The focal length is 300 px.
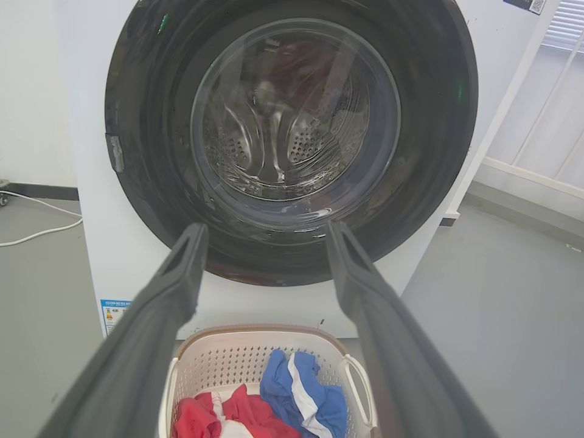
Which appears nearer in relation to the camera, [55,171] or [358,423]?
[358,423]

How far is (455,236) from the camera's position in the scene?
1.332 metres

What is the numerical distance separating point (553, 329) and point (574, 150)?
107.8cm

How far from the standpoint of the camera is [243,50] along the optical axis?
369mm

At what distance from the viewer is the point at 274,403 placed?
0.527 metres

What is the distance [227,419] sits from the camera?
457 millimetres

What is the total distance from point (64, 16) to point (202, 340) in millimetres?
494

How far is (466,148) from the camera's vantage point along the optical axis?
43.2cm

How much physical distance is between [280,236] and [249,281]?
0.321 feet

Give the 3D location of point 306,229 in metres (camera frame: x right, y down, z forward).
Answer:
(0.024, 0.018, 0.514)

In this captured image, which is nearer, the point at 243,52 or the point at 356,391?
the point at 243,52

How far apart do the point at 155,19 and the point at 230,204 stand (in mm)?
272

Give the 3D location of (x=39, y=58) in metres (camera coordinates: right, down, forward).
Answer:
(-0.713, -0.454, 0.770)

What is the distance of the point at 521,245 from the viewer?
137.3cm

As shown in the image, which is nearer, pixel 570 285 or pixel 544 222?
pixel 570 285

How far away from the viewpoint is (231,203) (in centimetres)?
49.2

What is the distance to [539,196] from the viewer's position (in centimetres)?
166.3

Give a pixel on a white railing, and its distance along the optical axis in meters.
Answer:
(555, 182), 1.584 meters
